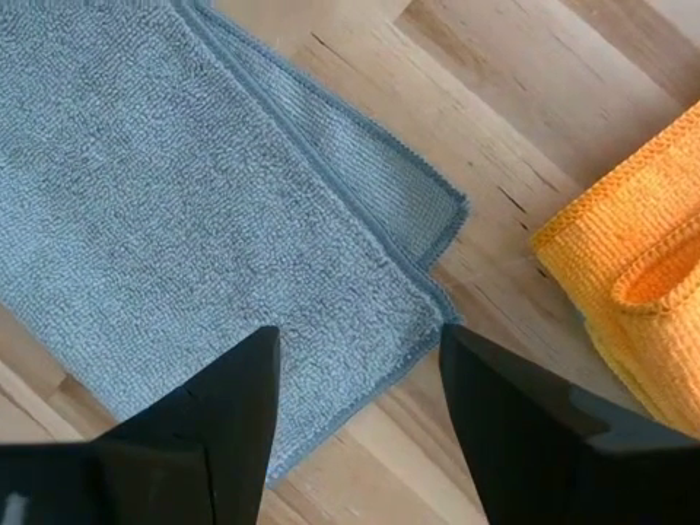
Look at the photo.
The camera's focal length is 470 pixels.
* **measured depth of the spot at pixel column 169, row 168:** 19.3 cm
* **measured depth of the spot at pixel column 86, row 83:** 19.1 cm
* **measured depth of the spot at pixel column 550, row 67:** 18.2 cm
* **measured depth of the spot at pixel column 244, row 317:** 19.7 cm
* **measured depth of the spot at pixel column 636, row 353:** 14.1 cm
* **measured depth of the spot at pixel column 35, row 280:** 20.1 cm
